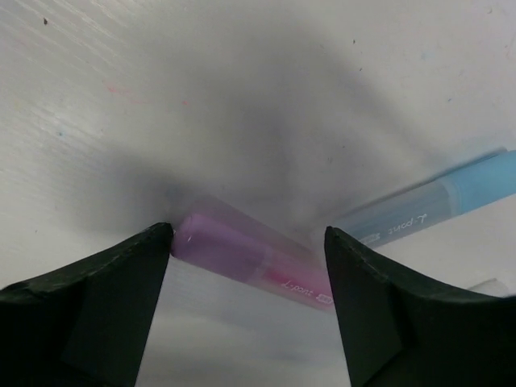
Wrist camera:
Please report the left/right offset of the blue pen at (x=484, y=181) from the gripper. No need to be exact. Tell me briefly.
Best guess: 0.12 metres to the right.

would 0.011 metres of forward travel leave the gripper short of the blue pen at (x=484, y=181)
Yes

